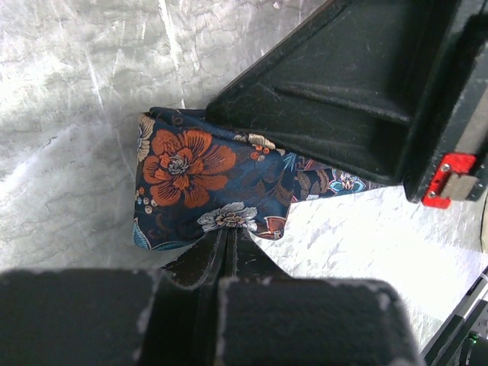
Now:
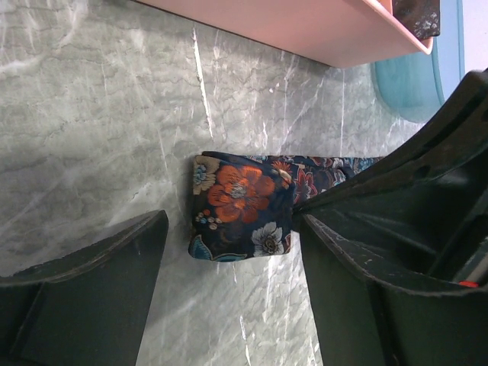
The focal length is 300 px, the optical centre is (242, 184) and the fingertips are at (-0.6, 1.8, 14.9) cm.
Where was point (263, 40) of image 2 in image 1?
out of view
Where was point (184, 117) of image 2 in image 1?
[129, 37]
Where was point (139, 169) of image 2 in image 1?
[56, 106]
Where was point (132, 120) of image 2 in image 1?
[41, 36]
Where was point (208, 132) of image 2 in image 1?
[170, 59]
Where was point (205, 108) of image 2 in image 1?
[165, 25]
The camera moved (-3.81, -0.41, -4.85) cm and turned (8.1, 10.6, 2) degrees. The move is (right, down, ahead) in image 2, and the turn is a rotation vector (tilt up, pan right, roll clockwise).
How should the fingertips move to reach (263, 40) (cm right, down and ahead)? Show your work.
In image 1: out of view, so can't triangulate
Estimated depth: about 21.0 cm
Right of the camera = (x - centre x) * depth / focal length = (263 - 242) * 21.0 / 300 = 1.5 cm
Down from the camera = (y - centre y) * depth / focal length = (40 - 184) * 21.0 / 300 = -10.1 cm
From the fingertips = (right, down, depth) - fingertips = (1.5, -10.1, 21.0) - (-0.6, 1.8, 14.9) = (2.1, -11.9, 6.1) cm
Between the fingers? no
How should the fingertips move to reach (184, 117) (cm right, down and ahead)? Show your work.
In image 1: (129, 37)
Lens distortion: small
Without the rotation = (129, 37) rotated by (-8.1, -10.6, -2) degrees = (64, 81)
Disparity in x = 64 - 184 = -120 px
Pixels from centre = 64 - 242 = -178 px
Depth = (focal length * move right - pixels from centre * move ahead) / disparity = (300 * (-3.81) - (-178) * (-4.85)) / (-120) = (-1143 - 863.3) / (-120) = -2006.3 / (-120) = 16.7 cm
Right of the camera = (x - centre x) * depth / focal length = (184 - 242) * 16.7 / 300 = -3.2 cm
Down from the camera = (y - centre y) * depth / focal length = (117 - 184) * 16.7 / 300 = -3.7 cm
From the fingertips = (right, down, depth) - fingertips = (-3.2, -3.7, 16.7) - (-0.6, 1.8, 14.9) = (-2.6, -5.5, 1.8) cm
Between the fingers? no
